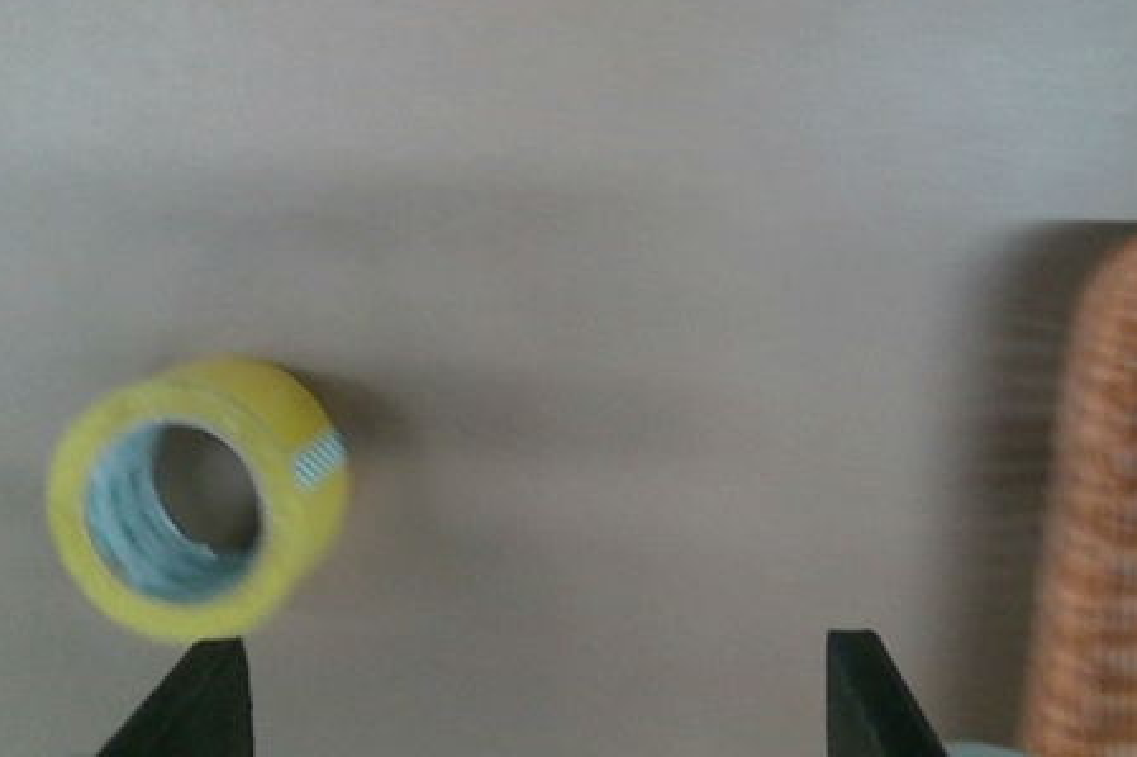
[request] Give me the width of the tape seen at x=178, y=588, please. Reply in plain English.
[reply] In reality, the tape seen at x=178, y=588 is 11.9 cm wide.
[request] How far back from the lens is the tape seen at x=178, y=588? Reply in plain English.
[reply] The tape seen at x=178, y=588 is at a depth of 40.3 cm.
